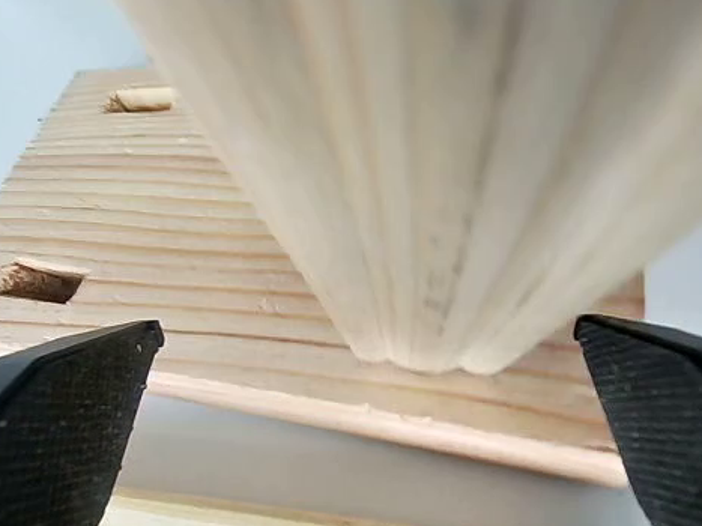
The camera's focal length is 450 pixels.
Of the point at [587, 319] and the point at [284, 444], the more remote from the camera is the point at [284, 444].
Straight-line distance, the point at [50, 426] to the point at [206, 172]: 11cm.
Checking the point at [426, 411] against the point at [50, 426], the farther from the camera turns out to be the point at [426, 411].
